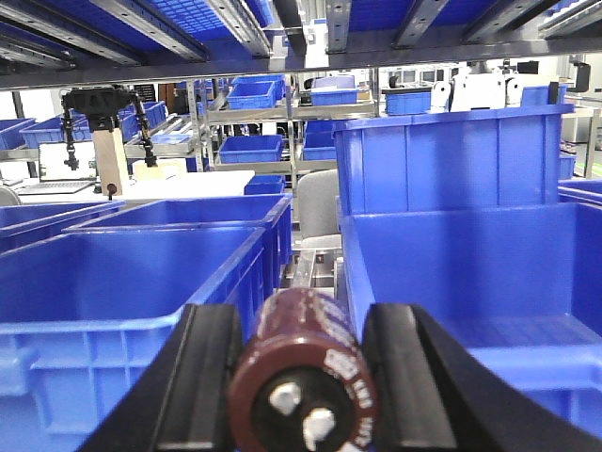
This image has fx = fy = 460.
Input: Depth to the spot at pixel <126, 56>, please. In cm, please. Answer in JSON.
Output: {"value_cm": 95.6}
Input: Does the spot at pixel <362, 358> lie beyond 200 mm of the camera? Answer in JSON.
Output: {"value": false}
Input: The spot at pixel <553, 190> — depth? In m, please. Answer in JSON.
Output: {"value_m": 0.664}
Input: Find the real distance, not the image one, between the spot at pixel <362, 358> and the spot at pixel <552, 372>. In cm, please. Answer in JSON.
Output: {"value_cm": 20.9}
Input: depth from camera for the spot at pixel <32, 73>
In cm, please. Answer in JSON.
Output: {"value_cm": 105.9}
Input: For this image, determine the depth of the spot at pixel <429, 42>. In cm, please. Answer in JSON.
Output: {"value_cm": 96.3}
